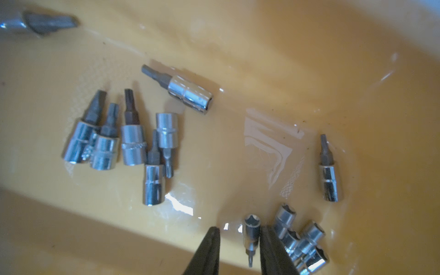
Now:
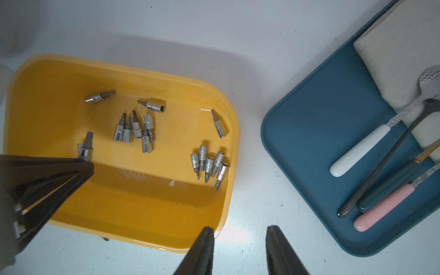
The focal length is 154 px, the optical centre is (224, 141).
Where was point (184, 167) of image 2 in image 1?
[231, 240]
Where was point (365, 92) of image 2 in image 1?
out of view
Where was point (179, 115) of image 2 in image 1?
[244, 128]
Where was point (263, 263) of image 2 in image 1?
out of view
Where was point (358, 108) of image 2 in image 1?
out of view
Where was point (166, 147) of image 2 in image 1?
[200, 194]
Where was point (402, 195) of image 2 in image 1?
out of view
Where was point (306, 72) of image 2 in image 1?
out of view
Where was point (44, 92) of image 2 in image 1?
out of view
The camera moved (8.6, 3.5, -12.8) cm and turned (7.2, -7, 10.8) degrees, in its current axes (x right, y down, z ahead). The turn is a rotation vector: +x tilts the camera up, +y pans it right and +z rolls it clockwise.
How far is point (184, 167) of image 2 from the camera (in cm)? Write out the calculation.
Match in image 1: (231, 240)
Lens distortion: small, but non-square pixels can throw off triangulation
Depth by eye ≈ 21.9 cm
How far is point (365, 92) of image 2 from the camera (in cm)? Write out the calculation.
Match in image 1: out of view, so can't triangulate
Depth by eye ≈ 20.1 cm
